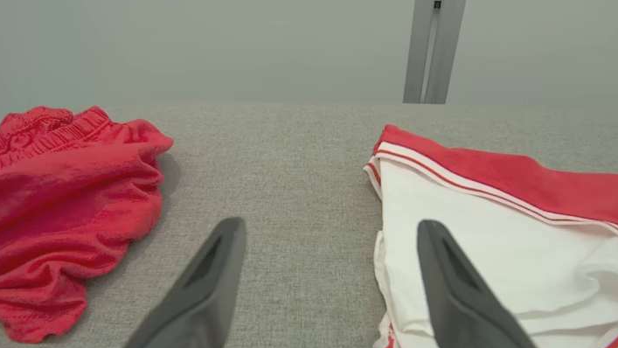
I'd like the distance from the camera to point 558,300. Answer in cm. 20.1 cm
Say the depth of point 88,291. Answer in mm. 231 mm
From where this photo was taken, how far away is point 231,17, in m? 0.719 m
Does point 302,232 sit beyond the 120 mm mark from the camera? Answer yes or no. yes
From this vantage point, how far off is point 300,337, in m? 0.205 m
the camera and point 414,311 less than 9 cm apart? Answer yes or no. no
